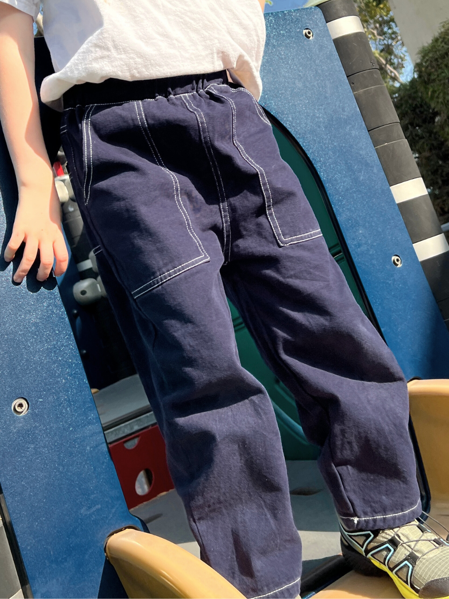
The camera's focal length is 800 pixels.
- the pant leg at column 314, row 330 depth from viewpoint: 1044 mm
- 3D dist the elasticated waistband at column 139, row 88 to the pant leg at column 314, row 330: 380 mm
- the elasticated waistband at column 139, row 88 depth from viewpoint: 1009 mm
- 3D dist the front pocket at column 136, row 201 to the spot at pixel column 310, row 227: 247 mm
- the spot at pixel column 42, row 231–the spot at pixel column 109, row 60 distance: 228 mm
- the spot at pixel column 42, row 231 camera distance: 1022 mm
